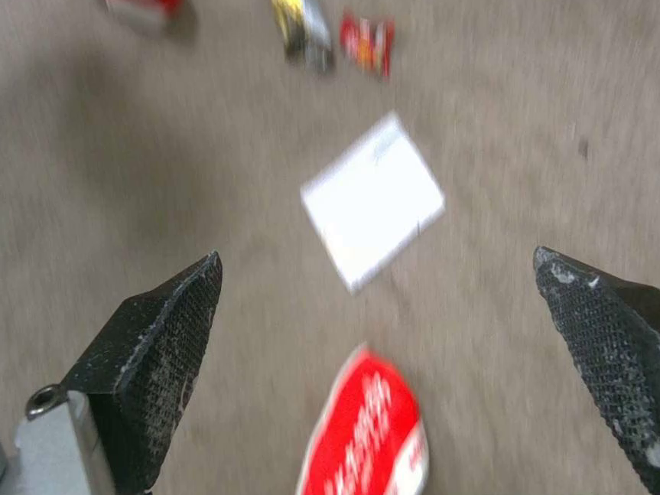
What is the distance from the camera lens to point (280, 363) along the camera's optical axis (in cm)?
37.7

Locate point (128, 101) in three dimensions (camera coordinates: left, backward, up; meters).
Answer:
(0.241, -0.449, 0.131)

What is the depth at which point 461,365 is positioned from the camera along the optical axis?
1.149 ft

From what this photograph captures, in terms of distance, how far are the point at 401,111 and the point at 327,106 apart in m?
0.085

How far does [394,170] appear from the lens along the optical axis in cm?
40.0

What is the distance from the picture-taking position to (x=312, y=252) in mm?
397

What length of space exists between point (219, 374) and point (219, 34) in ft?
1.009

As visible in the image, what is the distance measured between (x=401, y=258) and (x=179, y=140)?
10.86 inches

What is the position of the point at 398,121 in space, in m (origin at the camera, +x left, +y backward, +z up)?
(-0.077, -0.413, 0.106)

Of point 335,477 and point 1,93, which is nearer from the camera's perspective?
point 335,477

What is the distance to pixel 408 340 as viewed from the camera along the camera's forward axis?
1.186 feet

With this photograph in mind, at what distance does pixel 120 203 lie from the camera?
0.427 meters

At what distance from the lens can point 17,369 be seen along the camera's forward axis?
1.315 ft

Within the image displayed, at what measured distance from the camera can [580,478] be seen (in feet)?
1.032

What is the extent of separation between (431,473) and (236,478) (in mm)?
184

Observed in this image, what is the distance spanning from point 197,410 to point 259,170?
0.202 m

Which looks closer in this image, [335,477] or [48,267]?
[335,477]

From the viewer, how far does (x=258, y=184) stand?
42.1 cm

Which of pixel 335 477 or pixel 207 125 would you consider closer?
pixel 335 477

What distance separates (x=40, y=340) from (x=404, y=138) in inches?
16.87

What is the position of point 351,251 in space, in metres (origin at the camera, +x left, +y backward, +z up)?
(-0.023, -0.389, -0.003)
